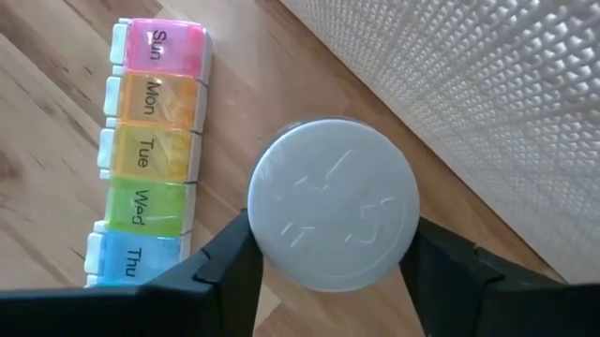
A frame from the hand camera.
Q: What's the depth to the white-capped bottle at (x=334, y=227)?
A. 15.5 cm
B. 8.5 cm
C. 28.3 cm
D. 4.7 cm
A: B.
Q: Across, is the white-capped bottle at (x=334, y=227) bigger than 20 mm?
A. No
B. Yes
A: B.
